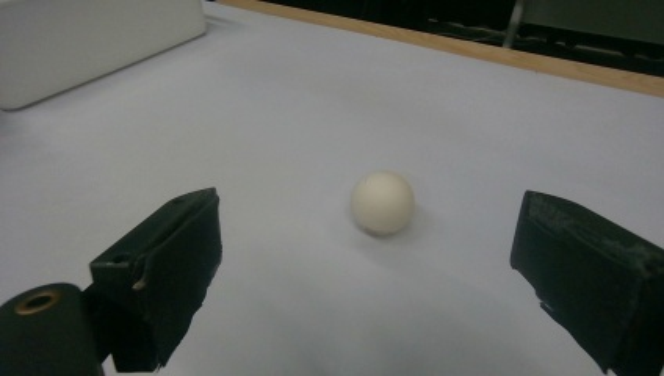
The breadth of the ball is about 39 mm.
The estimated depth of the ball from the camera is 198 mm.
